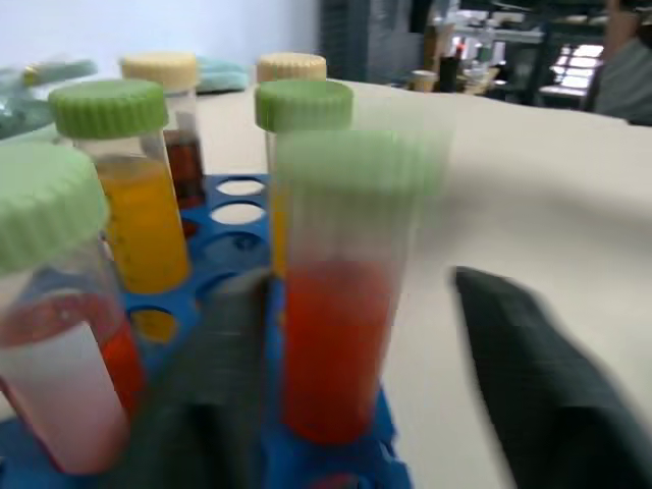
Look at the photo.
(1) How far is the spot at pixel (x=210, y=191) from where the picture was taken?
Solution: About 238 millimeters
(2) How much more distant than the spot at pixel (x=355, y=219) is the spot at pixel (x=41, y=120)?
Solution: About 342 millimeters
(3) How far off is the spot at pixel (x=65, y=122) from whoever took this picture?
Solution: About 122 millimeters
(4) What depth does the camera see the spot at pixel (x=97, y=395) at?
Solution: About 94 millimeters
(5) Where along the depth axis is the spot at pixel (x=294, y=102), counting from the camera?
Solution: About 129 millimeters
